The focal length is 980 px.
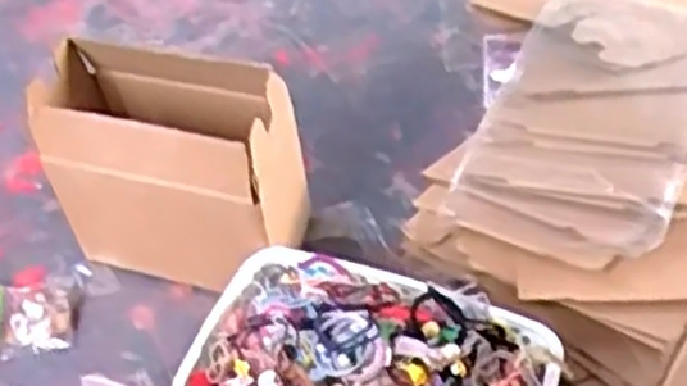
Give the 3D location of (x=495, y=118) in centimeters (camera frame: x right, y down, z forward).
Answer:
(15.4, -7.6, 101.0)

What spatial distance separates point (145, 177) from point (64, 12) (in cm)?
53.6

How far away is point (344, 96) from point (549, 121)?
0.281 metres

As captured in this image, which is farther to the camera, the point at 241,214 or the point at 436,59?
the point at 436,59

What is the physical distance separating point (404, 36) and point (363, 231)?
34.2cm

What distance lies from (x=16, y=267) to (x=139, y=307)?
6.82 inches

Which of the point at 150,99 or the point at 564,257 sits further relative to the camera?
the point at 150,99

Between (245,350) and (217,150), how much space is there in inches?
6.83

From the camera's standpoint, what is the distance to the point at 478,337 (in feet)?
2.676

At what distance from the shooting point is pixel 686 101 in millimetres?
967

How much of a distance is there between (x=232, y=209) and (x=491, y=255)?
0.245 metres

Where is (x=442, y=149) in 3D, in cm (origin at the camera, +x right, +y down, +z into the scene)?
(11.3, -5.0, 112.5)

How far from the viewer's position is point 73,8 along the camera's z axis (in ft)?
4.442

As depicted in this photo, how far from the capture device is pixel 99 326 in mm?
1007

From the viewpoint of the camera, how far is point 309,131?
1.154m

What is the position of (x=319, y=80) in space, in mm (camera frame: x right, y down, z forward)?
(-29, -139, 1207)

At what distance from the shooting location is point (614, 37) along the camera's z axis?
1059 millimetres

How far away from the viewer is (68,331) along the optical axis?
3.277ft

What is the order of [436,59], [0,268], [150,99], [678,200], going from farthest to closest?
[436,59] > [0,268] > [150,99] > [678,200]

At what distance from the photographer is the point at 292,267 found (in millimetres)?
920

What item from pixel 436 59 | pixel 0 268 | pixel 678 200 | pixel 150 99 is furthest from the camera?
pixel 436 59

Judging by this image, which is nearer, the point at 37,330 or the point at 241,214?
the point at 241,214

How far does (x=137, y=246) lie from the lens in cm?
101.5
